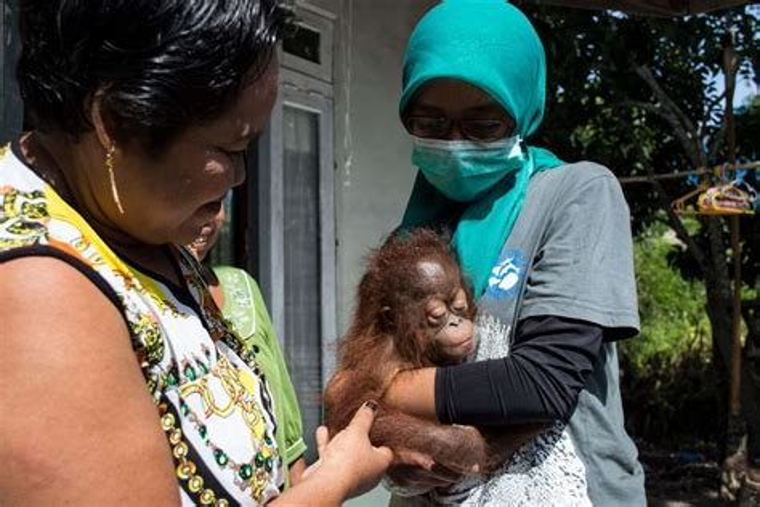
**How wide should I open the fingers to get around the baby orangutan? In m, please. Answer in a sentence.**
To fit around the baby orangutan, the fingers should spread 0.18m.

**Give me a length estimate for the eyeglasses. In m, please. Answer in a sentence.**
A ruler laid along the eyeglasses would read about 0.15m.

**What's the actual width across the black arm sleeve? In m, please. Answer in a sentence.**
Width-wise, the black arm sleeve comes in at 0.12m.

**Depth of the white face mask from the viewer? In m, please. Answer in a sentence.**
Looking through the camera, the white face mask is about 1.80m away.

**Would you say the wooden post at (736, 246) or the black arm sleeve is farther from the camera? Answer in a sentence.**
Checking the wooden post at (736, 246) against the black arm sleeve, the farther from the camera turns out to be the wooden post.

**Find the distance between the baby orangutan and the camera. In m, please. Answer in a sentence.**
The camera's distance to the baby orangutan comes out to 1.82m.

